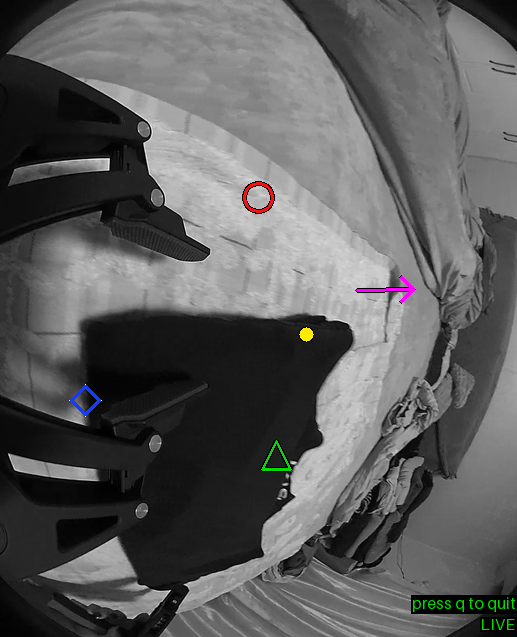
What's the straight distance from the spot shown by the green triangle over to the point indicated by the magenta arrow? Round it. 22 inches.
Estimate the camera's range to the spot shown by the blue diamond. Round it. 5 inches.
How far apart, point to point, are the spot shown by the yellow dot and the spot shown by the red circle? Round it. 4 inches.
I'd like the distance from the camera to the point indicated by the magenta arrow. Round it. 23 inches.
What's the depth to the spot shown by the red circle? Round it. 7 inches.
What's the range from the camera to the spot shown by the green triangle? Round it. 9 inches.
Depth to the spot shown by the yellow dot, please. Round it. 7 inches.
